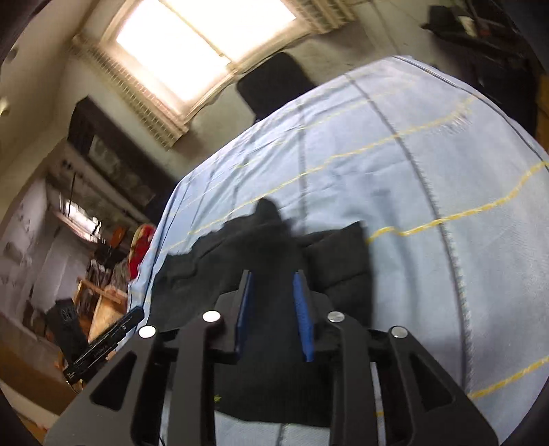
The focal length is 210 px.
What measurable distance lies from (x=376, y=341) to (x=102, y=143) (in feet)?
6.80

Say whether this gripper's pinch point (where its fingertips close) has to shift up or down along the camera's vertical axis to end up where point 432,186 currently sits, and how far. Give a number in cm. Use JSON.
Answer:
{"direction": "up", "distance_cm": 7.6}

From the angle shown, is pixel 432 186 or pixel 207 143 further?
pixel 207 143

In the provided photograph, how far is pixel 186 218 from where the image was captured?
1.817ft

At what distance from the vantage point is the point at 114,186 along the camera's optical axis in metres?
1.66

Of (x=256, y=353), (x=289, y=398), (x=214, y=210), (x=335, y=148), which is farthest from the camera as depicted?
(x=214, y=210)

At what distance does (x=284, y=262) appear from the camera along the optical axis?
196 millimetres

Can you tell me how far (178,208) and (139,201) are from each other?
4.996 feet

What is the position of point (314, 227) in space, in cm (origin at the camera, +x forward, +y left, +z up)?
(24.6, -5.0, -0.4)

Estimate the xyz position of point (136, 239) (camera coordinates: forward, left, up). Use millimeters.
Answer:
(1439, 1089, -123)

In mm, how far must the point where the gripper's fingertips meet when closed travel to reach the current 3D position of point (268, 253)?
75

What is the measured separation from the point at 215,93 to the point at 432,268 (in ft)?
4.85

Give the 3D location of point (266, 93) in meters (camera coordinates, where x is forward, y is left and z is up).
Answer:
(1.116, 0.035, 0.807)

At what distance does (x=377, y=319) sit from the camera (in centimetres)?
14.0

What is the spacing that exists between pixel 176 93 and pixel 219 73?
0.39 metres

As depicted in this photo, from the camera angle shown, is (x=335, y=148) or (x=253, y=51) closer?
(x=335, y=148)

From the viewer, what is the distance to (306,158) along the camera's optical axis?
0.34 metres

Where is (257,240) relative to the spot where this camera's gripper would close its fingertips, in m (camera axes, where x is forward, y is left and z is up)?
(0.081, 0.015, 0.021)

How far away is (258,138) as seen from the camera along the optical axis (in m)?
0.54

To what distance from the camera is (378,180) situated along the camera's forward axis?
221mm

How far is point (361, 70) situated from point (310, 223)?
1.561 ft

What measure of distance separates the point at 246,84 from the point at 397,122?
3.802ft

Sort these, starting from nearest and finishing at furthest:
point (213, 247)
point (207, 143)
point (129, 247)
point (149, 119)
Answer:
point (213, 247), point (149, 119), point (207, 143), point (129, 247)

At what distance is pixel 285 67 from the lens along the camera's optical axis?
3.238ft

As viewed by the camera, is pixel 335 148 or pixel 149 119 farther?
pixel 149 119

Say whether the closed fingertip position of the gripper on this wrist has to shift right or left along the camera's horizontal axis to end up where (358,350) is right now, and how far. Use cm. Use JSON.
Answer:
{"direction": "right", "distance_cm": 2.8}

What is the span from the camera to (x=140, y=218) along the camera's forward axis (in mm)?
2015
